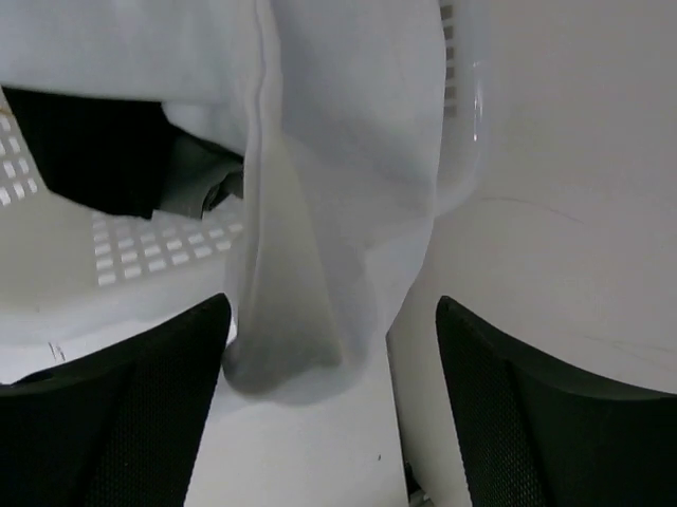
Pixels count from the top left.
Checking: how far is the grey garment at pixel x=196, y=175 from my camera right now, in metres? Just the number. 0.221
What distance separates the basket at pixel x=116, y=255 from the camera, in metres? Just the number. 0.188
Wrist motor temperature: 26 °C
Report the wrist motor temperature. 26 °C
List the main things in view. Fabrics, a basket, gripper fingers
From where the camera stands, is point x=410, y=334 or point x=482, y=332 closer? point x=482, y=332
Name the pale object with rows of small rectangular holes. It is a plastic basket.
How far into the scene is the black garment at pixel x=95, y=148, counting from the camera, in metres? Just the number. 0.186
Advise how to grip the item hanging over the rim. Pinch its hanging end gently
